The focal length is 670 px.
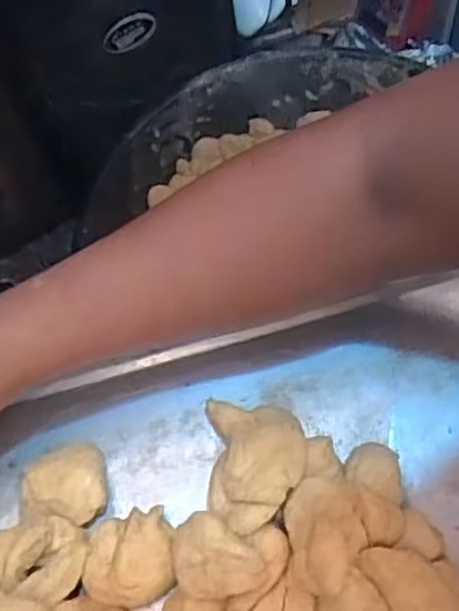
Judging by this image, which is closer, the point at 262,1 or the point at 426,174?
the point at 426,174

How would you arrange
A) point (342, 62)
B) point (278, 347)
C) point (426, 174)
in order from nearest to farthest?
point (426, 174), point (278, 347), point (342, 62)

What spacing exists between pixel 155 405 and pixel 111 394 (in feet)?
0.09

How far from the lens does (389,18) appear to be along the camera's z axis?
1.03 metres

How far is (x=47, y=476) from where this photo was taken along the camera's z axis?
37.2cm

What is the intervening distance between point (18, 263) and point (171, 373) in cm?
59.7

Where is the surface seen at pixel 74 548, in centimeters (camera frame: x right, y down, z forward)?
(-7.6, 11.9, 34.7)

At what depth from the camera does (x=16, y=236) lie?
2.969 ft

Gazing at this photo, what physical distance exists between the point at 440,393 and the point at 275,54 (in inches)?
24.27

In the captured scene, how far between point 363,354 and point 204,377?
9.6 centimetres

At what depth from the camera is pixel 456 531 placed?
13.85 inches

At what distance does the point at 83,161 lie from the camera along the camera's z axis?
88.4 cm

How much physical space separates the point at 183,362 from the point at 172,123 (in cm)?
53.6

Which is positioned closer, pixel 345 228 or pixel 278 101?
pixel 345 228

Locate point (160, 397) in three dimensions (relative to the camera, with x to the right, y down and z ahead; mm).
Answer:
(-40, 54, 403)

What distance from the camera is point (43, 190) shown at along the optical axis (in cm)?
88.1

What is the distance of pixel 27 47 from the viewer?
2.460 feet

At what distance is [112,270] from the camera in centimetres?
32.5

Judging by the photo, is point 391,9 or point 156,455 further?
point 391,9

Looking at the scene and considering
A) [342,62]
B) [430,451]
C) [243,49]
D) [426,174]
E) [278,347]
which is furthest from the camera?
[243,49]

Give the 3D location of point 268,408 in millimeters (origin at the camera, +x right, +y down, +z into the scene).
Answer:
(23, 59, 388)

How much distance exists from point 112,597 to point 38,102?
0.62m

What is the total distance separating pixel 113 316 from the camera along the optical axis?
330 millimetres
